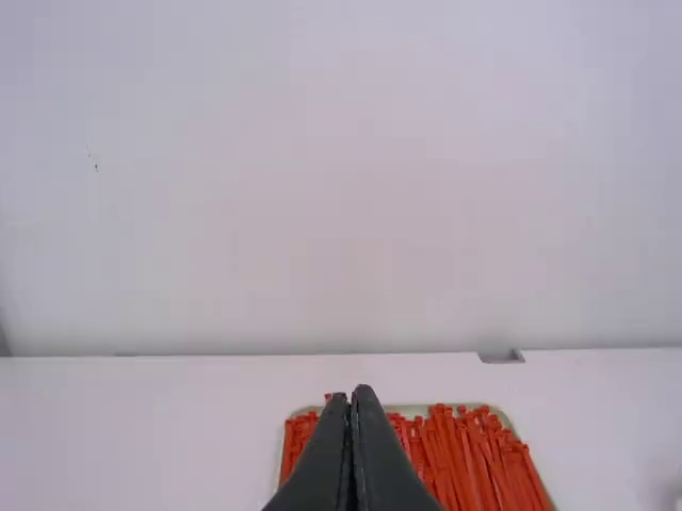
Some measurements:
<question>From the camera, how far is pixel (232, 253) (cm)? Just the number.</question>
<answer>59.6</answer>
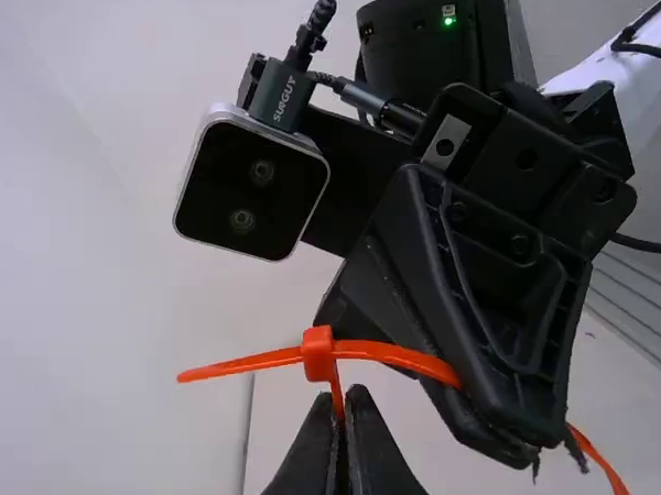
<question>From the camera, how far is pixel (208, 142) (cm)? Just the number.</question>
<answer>12.9</answer>
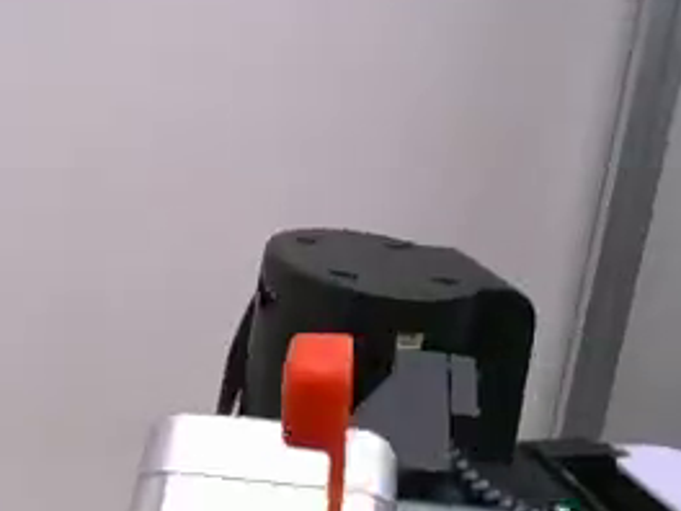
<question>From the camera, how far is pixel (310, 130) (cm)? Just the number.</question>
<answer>88.7</answer>
